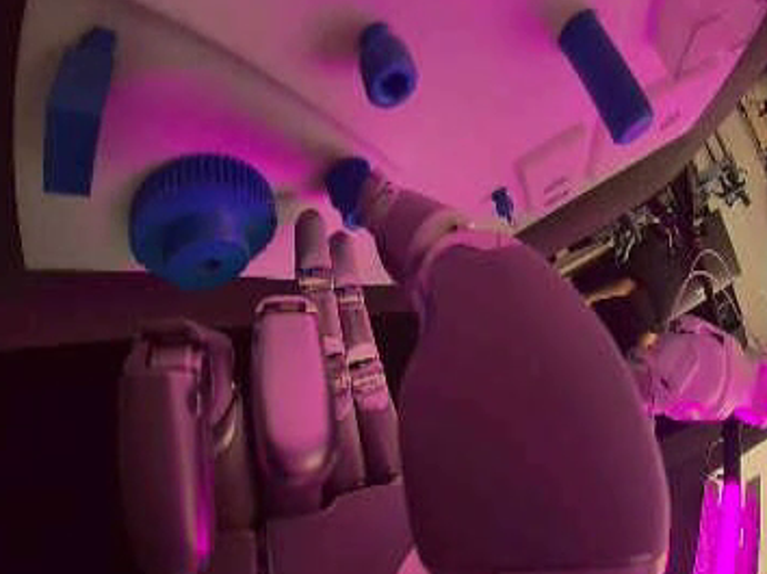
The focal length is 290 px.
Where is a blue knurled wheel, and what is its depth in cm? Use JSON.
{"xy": [202, 217], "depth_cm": 8.6}
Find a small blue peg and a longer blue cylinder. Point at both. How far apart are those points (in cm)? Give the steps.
Small blue peg: pixel (388, 61), depth ~ 5.7 cm
Longer blue cylinder: pixel (605, 76), depth ~ 6.9 cm
Offset across the image ~ 6.8 cm
Depth offset = 6.9 - 5.7 = 1.2 cm
Total distance = sqrt(offset across the image**2 + depth offset**2) = sqrt(6.8**2 + 1.2**2) = 6.9 cm
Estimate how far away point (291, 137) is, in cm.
9.3
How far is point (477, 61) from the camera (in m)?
0.084
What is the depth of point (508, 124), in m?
0.131
